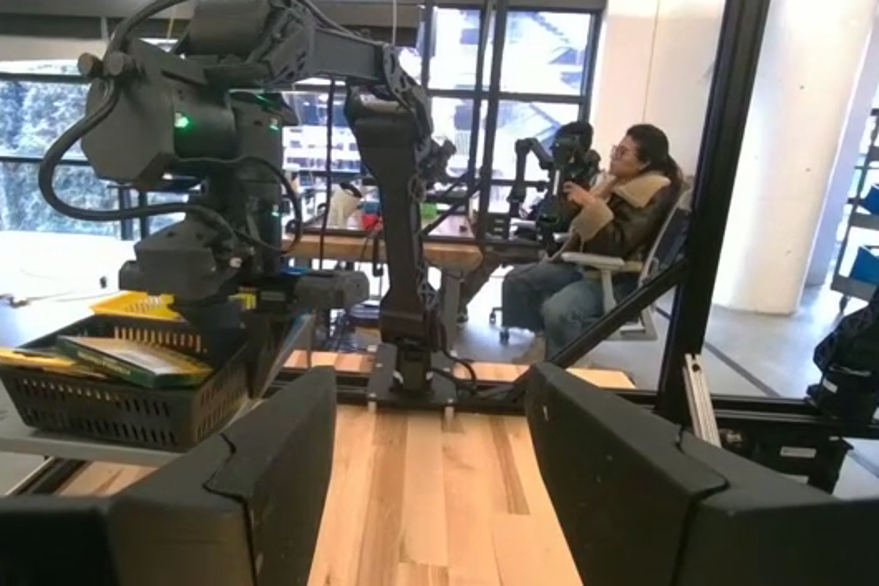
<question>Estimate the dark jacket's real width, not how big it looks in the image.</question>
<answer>28 cm</answer>
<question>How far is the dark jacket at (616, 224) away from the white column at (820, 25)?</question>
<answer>261 cm</answer>
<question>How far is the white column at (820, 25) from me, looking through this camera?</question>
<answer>343 cm</answer>
